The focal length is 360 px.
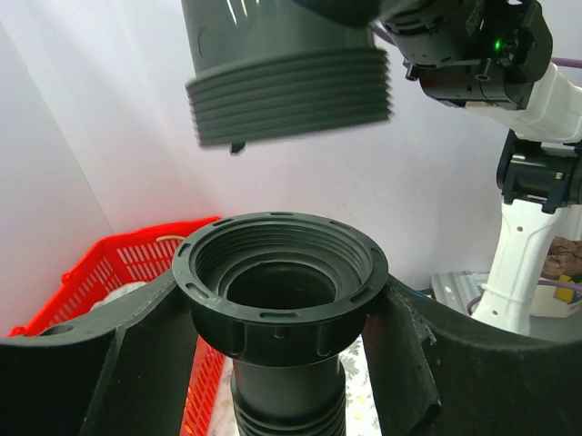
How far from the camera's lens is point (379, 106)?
86 millimetres

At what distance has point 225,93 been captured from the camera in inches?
3.22

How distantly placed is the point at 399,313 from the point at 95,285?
83.4 centimetres

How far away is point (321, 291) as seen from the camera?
0.450 feet

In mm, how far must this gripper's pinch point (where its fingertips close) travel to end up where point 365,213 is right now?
635

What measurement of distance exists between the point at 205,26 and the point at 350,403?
0.653 metres

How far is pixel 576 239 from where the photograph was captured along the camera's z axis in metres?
0.680

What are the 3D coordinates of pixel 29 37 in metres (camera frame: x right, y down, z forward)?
(-0.481, -0.348, 0.667)

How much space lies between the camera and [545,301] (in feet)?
2.105

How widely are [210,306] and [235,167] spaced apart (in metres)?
0.673

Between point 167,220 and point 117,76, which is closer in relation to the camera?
point 117,76

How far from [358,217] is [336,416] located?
658 millimetres

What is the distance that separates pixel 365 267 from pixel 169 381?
0.237ft

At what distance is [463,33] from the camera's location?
216 mm

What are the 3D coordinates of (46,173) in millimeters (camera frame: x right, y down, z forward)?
(-486, -97, 723)

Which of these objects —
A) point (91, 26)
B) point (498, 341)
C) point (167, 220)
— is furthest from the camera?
point (167, 220)

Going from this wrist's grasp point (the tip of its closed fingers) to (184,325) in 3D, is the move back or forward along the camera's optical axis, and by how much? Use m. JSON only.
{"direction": "back", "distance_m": 0.029}

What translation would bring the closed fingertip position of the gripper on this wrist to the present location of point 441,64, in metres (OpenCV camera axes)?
(0.110, -0.126, 0.094)

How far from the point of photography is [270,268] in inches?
5.46

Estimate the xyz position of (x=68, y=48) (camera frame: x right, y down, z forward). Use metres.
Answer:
(-0.408, -0.328, 0.668)

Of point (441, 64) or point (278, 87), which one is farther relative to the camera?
point (441, 64)

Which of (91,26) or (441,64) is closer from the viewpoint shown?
(441,64)

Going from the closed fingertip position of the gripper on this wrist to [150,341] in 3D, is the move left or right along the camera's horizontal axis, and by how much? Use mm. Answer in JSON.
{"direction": "left", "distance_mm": 33}

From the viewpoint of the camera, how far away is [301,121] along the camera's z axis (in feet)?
0.260

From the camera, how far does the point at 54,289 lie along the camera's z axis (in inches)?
28.21

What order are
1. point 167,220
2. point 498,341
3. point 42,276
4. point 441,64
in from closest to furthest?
point 498,341
point 441,64
point 42,276
point 167,220

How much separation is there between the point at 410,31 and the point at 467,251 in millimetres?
675
